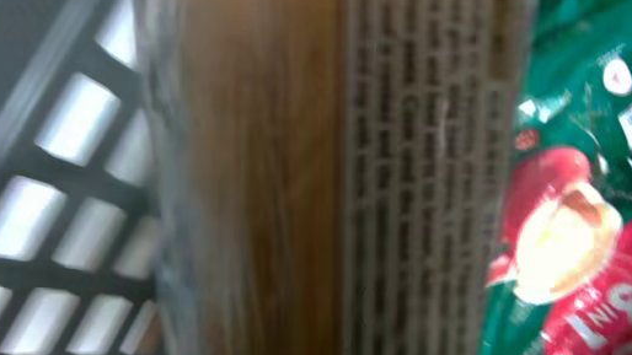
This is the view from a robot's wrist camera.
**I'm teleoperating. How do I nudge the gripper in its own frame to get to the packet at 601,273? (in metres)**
0.119 metres right / 0.030 metres down / 0.064 metres forward

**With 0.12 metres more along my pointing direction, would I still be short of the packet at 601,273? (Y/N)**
N

